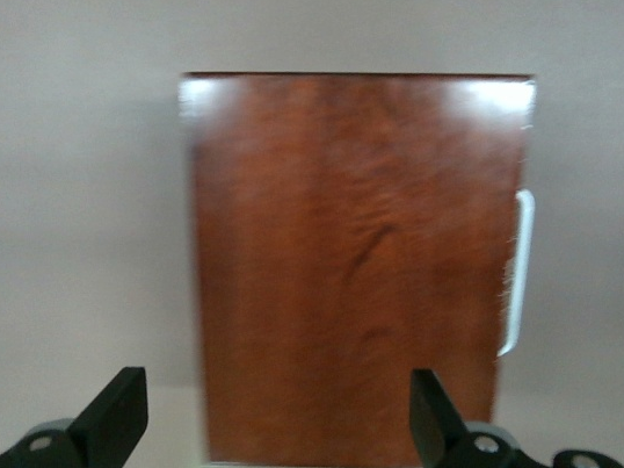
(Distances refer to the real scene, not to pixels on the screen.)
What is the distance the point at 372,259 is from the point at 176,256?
1.041 feet

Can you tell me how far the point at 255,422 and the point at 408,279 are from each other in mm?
186

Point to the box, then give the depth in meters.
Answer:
[355,265], 0.363 meters

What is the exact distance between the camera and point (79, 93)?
535 mm

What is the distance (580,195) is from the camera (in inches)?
21.93

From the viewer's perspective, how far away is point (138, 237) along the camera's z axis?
0.58 m

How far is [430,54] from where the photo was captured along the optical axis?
0.52m

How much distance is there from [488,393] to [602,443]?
39.5cm

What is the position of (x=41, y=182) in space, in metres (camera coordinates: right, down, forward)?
(-0.345, -0.065, 0.563)

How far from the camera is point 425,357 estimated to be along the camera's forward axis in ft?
1.25

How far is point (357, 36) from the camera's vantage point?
0.51 metres

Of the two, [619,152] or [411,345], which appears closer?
[411,345]

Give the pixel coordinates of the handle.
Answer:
(521, 270)

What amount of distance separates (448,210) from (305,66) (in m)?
0.27

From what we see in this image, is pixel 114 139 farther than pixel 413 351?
Yes

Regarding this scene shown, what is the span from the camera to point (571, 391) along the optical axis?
62.4 centimetres

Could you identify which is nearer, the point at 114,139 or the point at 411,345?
the point at 411,345

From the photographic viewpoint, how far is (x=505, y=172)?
342mm

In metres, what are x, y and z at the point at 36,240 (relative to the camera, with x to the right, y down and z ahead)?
(-0.362, 0.009, 0.582)
